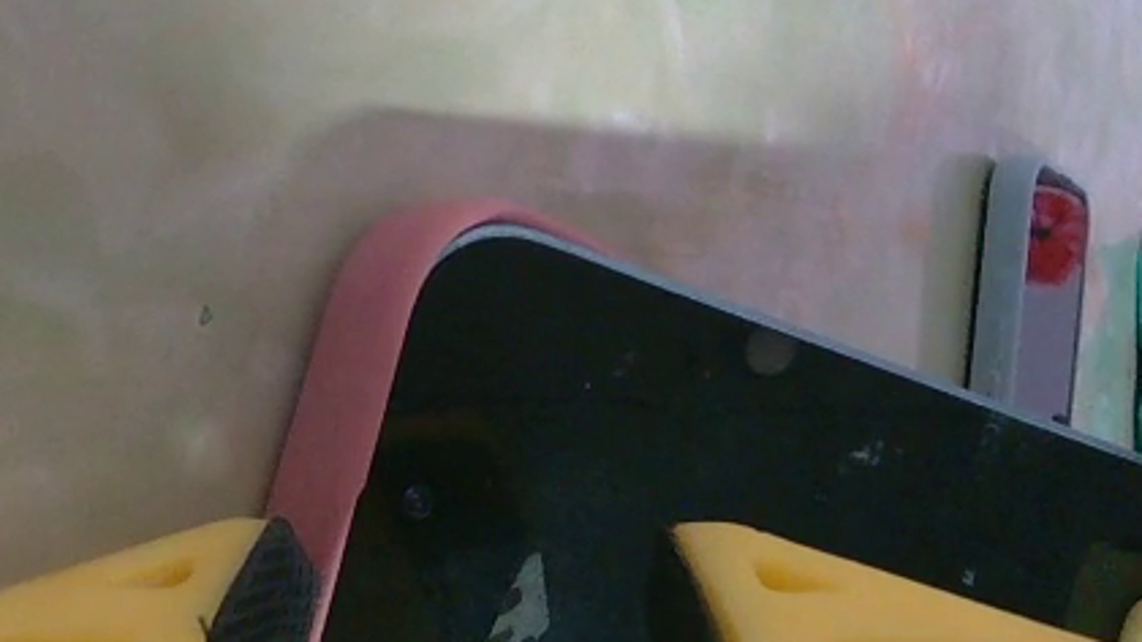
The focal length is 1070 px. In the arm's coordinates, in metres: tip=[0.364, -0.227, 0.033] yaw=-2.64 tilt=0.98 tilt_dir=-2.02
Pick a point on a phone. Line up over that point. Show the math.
Phone: pixel (585, 406)
Going straight down, the gripper lands at: (385, 483)
Offset right in the image ≈ 0.024 m
Offset up in the image ≈ 0.004 m
Image right, in the arm's axes = (cos(yaw), sin(yaw)) = (cos(-2.64), sin(-2.64)) = (-0.877, -0.481)
Image up, in the arm's axes = (-sin(yaw), cos(yaw)) = (0.481, -0.877)
Move = offset right × image right + offset up × image up = 0.024 × (-0.877, -0.481) + 0.004 × (0.481, -0.877) = (-0.019, -0.015) m
Goal = tip + move = (0.364, -0.227) + (-0.019, -0.015) = (0.345, -0.242) m
Distance to move = √((-0.019)² + (-0.015)²) = 0.024 m
Lined up before moving (within 0.02 m)? 0.024 ≥ 0.02, so no
